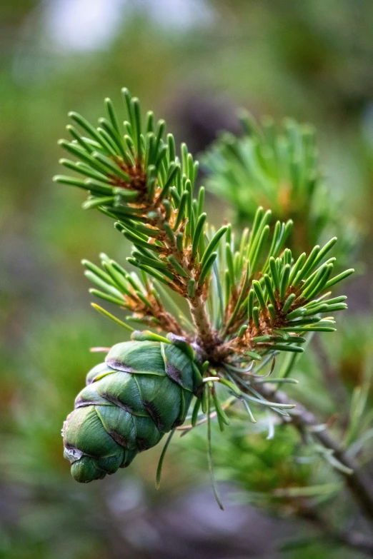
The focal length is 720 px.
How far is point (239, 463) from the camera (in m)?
0.30
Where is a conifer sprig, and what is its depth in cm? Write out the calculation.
Pixel: (203, 258)
Edges: (77, 115), (291, 406)
Span in the image = √((291 − 77)² + (406 − 115)²) = 361 px
Physical span ≈ 11.1 cm
Depth = focal length × physical span ÷ span in the image = 720 × 11.1 ÷ 361 = 22.1 cm
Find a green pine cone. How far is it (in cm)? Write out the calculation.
Pixel: (126, 407)
Edges: (72, 474), (179, 348)
Span in the image = √((179 − 72)² + (474 − 348)²) = 165 px
Physical span ≈ 5.0 cm
Depth = focal length × physical span ÷ span in the image = 720 × 5.0 ÷ 165 = 21.8 cm
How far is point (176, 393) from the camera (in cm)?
22.1
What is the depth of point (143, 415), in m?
0.22
